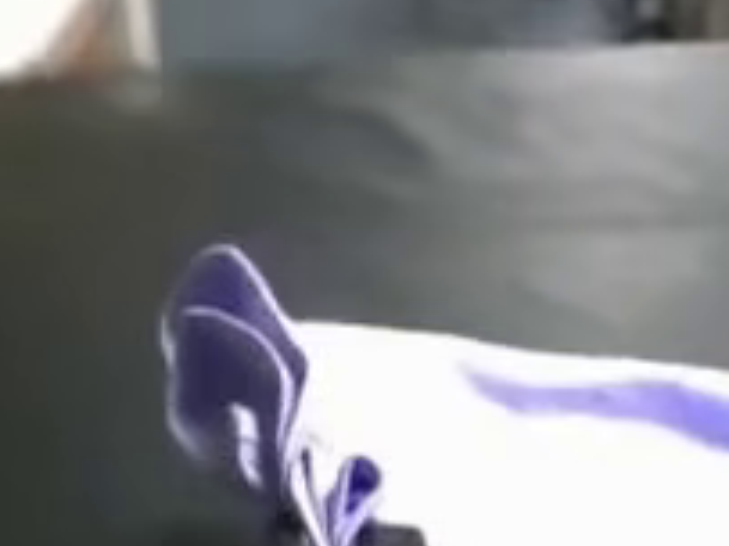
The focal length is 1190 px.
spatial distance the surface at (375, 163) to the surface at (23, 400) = 20 cm
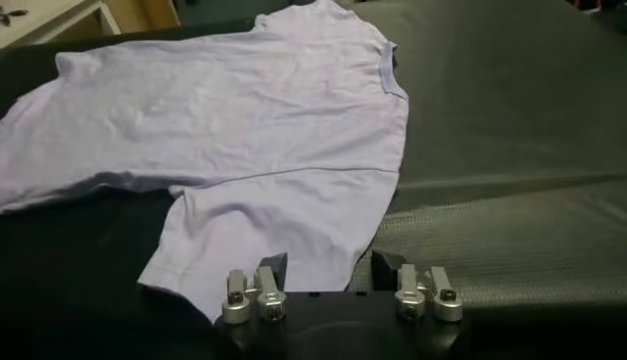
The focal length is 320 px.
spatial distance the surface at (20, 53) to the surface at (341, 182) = 68 cm
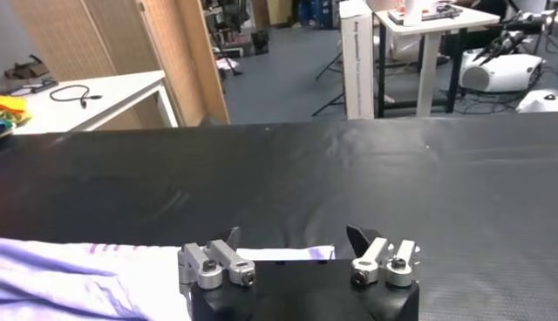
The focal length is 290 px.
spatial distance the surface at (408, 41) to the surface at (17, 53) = 436 cm
